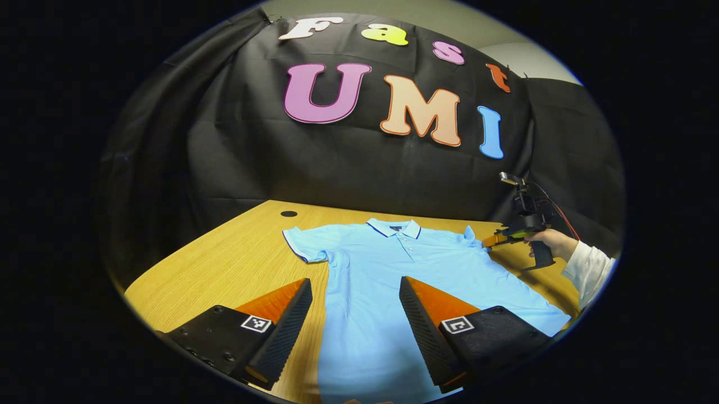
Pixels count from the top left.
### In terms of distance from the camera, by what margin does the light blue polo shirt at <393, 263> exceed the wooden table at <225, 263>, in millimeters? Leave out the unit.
95

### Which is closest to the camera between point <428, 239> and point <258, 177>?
point <428, 239>

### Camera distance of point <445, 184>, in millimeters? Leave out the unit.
631

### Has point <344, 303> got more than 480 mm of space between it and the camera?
No.

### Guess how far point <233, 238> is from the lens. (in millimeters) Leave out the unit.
328

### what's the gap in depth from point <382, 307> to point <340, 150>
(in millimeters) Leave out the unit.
381

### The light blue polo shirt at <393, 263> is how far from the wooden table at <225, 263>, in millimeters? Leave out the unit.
316

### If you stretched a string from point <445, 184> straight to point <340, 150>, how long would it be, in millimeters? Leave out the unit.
414

